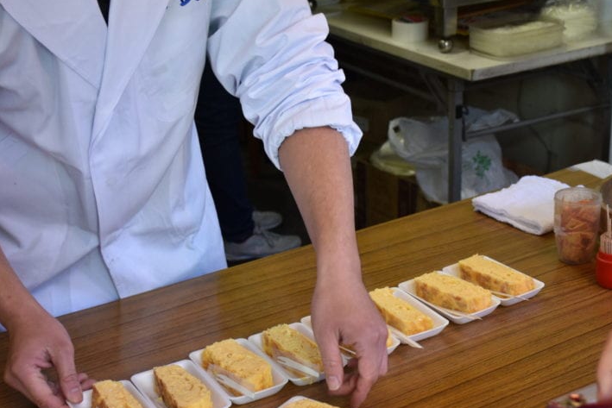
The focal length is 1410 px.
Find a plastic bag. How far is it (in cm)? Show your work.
Pixel: (436, 153)
Edges: (388, 140), (515, 174)
Span in the image = sqrt((515 - 388)^2 + (174 - 140)^2) = 131 px
Actual span: about 29.8 cm
Distance = focal length * actual span / span in the image = 1410 * 29.8 / 131 = 320.7 cm
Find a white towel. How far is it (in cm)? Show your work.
Pixel: (523, 204)
Edges: (473, 208), (567, 186)
Span in the image = sqrt((567 - 473)^2 + (208 - 186)^2) = 97 px
Actual span: about 15.2 cm
Distance = focal length * actual span / span in the image = 1410 * 15.2 / 97 = 220.9 cm
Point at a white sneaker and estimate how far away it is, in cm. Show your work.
Pixel: (260, 245)
Edges: (225, 252), (300, 238)
Span in the image = sqrt((300 - 225)^2 + (252 - 238)^2) = 76 px
Actual span: about 18.5 cm
Distance = focal length * actual span / span in the image = 1410 * 18.5 / 76 = 343.2 cm
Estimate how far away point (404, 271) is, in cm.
209.9
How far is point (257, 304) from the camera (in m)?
2.05
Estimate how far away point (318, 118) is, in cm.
197.0
